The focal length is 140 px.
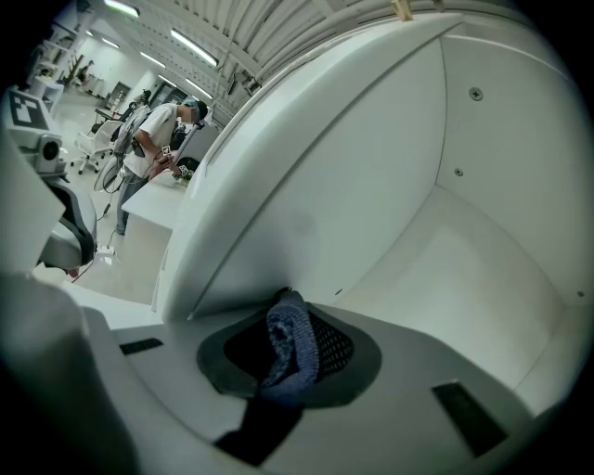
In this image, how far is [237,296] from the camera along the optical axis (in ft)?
0.246

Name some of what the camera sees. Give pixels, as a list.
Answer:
- blue cloth (289, 348)

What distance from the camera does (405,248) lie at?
207 millimetres

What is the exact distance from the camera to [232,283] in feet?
0.219

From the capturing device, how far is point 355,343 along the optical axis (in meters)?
0.046

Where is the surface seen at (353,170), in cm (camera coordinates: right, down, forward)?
(2.9, -3.3, 6.5)

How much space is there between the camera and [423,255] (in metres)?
0.184

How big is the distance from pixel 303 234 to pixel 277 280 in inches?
1.42

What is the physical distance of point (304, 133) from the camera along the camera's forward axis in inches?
1.68

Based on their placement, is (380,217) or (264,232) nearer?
(264,232)

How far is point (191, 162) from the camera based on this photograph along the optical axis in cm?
144.2

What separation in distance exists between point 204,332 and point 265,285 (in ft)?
0.141

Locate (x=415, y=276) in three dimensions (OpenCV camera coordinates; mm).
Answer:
(195, 67, 184)

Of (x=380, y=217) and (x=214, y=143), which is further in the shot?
(x=214, y=143)

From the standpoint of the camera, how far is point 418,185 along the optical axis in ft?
0.442

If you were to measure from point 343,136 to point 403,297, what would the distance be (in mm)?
250

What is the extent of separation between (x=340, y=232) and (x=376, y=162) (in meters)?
0.049
